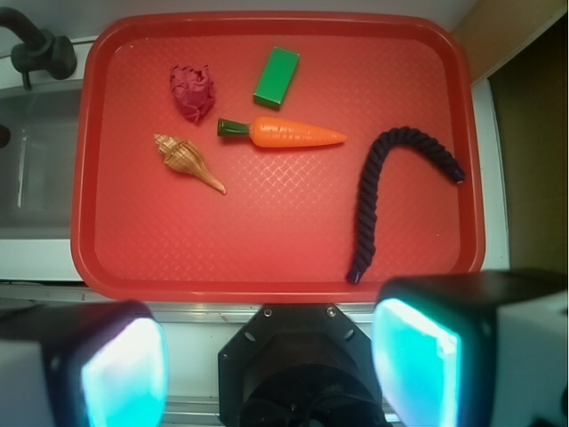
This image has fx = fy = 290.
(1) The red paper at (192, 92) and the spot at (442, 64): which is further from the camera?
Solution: spot at (442, 64)
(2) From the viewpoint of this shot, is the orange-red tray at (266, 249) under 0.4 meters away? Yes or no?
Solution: yes
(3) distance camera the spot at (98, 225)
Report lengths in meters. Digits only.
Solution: 0.287
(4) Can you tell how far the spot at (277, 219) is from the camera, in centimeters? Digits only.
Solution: 28.8
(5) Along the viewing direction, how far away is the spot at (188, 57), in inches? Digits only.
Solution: 12.1
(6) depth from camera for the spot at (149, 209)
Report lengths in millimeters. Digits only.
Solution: 289
